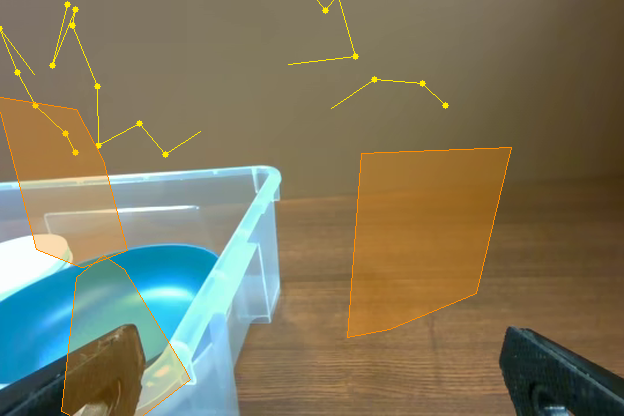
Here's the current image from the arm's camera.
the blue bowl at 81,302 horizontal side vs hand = Left
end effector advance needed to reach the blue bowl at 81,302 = 21 cm
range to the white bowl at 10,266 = 38 cm
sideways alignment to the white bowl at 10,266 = 33 cm to the left
